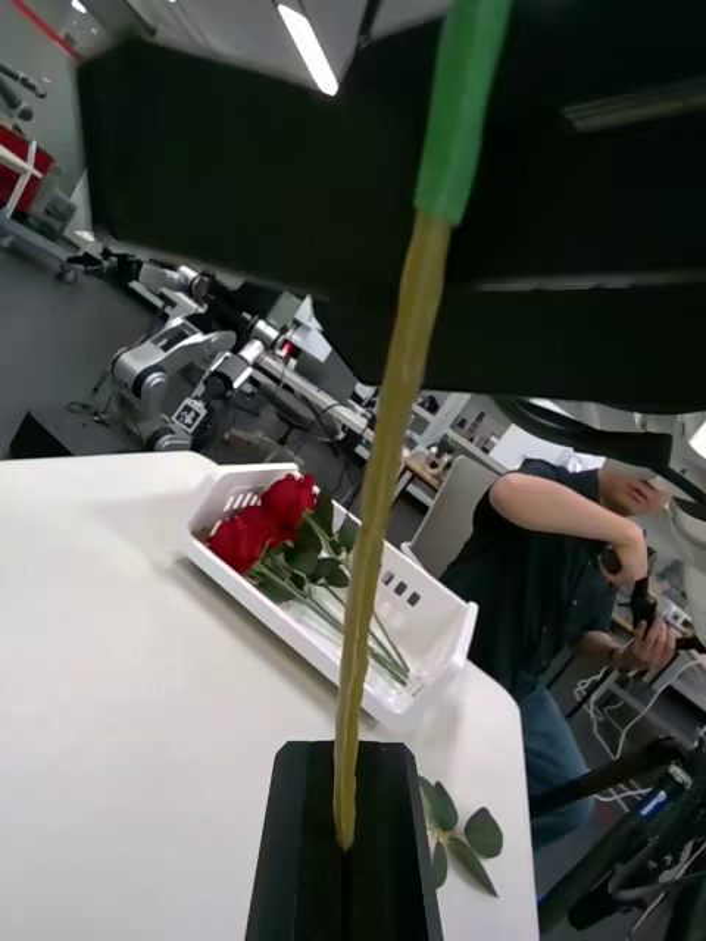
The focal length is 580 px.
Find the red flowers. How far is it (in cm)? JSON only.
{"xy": [266, 527], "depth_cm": 75.0}
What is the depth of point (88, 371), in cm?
359.6
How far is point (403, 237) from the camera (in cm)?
8.9
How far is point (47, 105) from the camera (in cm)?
558.6
